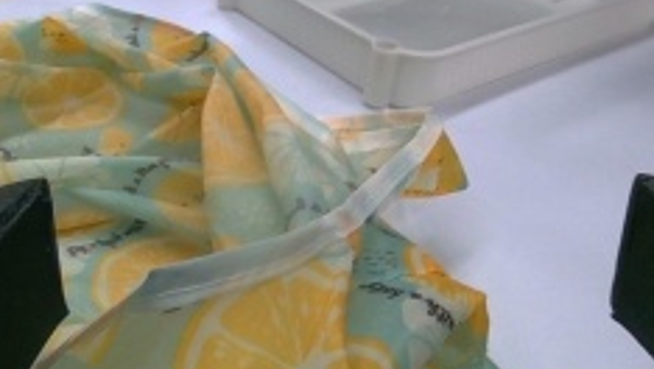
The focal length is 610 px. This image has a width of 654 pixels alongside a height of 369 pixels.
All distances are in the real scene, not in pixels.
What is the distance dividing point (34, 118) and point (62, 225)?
0.063 metres

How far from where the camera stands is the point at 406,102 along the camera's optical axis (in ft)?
1.147

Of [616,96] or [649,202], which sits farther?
[616,96]

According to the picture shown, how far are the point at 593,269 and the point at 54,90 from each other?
249 millimetres

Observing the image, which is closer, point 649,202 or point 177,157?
point 649,202

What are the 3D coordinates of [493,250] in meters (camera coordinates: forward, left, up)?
(0.268, -0.070, -0.028)

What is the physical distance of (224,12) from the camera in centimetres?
43.6

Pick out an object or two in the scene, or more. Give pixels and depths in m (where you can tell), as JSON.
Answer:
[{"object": "tray", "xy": [524, 37], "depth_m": 0.384}, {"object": "cloth", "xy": [216, 247]}]

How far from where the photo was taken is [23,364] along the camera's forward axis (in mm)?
80

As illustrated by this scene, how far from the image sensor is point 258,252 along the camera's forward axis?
13.2cm

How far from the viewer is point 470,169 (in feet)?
1.029

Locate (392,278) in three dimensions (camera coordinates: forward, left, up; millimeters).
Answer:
(158, -16, -24)

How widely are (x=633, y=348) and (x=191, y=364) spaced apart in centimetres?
18.4

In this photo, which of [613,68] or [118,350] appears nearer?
[118,350]

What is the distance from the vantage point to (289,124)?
0.214 meters

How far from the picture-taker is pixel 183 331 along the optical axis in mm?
121

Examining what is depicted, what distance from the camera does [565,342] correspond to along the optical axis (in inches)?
9.15

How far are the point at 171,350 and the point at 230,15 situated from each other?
353 mm
